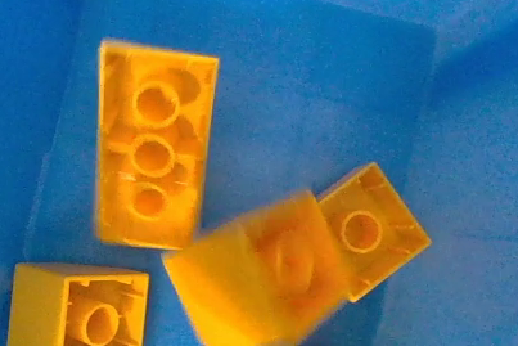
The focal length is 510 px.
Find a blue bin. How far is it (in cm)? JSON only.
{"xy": [453, 41], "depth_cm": 17.1}
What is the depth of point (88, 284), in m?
0.150
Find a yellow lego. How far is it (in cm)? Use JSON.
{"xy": [154, 91], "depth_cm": 15.1}
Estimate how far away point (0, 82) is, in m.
0.125
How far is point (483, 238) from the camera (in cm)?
13.1
